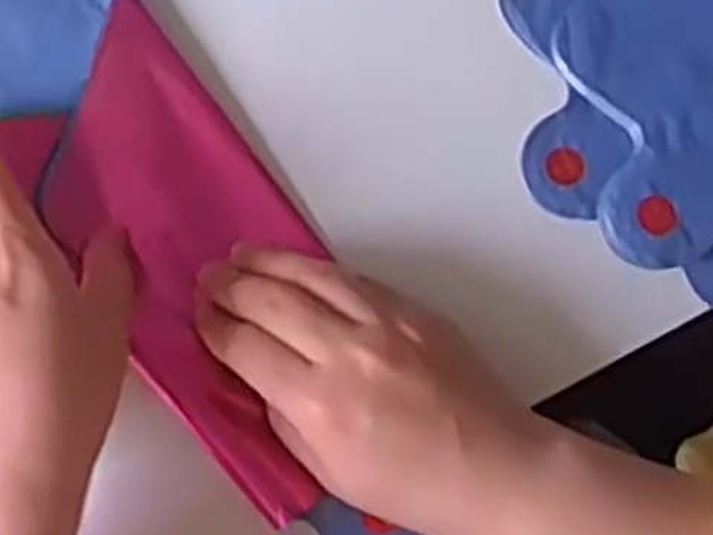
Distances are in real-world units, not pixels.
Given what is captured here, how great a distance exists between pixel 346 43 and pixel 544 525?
0.20 metres

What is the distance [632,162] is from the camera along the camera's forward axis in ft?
1.46

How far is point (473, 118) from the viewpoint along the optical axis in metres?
0.45

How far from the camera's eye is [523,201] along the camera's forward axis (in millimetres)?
448

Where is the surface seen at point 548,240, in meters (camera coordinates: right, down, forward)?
(0.074, -0.010, 0.448)

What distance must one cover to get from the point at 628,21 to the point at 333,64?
0.389ft

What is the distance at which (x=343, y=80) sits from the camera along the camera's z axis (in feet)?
1.48

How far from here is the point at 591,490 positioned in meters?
0.39

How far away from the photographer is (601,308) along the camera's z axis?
448mm

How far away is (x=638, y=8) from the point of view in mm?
462

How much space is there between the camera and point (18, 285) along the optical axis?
0.36 m

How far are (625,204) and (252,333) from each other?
155 mm

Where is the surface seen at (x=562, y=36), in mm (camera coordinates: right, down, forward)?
(81, -92, 458)

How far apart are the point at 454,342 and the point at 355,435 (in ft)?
0.18

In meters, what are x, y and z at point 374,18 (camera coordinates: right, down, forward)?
(0.007, -0.100, 0.454)

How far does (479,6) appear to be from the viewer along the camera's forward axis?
0.46 metres

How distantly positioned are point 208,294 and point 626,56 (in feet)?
0.62

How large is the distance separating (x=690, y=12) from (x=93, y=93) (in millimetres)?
240
